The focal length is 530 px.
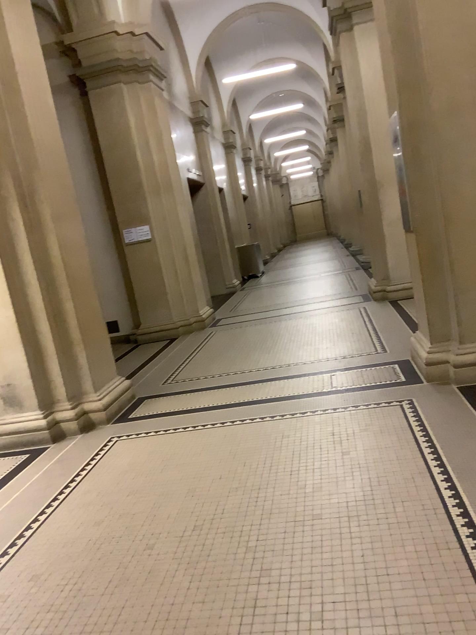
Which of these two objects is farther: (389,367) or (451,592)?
(389,367)

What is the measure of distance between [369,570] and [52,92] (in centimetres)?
448

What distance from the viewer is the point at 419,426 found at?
11.0 ft

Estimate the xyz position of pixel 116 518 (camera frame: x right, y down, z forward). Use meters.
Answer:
(-0.67, 1.16, 2.93)

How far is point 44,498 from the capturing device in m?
3.36

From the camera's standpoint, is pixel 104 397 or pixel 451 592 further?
pixel 104 397

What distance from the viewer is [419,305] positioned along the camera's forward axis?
4.26 meters

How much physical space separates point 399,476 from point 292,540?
0.74 metres

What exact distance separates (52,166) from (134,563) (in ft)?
11.1

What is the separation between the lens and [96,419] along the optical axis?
468cm

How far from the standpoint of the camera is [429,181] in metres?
3.90

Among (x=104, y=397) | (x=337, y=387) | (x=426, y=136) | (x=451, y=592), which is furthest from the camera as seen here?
(x=104, y=397)

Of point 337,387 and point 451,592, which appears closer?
point 451,592

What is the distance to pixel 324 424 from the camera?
3736 mm

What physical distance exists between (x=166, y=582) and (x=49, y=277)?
3.01 metres

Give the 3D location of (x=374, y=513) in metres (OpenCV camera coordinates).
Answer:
(0.66, 0.97, 2.51)

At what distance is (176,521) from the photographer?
9.14ft

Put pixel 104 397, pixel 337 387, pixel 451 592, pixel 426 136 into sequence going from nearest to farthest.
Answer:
pixel 451 592
pixel 426 136
pixel 337 387
pixel 104 397

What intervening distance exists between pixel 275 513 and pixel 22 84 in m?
3.90

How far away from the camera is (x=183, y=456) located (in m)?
3.62

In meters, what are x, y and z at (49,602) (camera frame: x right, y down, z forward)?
(-0.82, 1.28, 2.31)

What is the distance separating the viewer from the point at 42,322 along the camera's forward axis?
177 inches

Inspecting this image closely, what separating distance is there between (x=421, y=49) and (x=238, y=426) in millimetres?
3076
